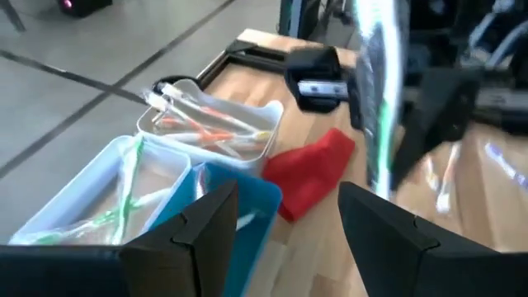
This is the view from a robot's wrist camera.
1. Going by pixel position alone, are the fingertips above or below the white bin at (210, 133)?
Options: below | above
below
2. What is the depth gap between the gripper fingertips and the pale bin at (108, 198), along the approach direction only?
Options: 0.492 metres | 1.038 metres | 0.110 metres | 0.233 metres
0.233 metres
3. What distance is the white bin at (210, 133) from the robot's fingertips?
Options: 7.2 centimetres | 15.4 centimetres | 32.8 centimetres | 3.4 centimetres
32.8 centimetres
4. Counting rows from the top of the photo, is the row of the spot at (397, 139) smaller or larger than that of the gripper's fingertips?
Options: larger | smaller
smaller
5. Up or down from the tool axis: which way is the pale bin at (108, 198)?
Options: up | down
down
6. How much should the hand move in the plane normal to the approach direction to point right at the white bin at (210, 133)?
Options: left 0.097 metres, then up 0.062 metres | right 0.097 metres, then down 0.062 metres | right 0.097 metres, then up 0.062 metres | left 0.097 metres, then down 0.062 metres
left 0.097 metres, then down 0.062 metres
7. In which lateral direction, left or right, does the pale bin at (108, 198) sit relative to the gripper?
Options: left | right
left
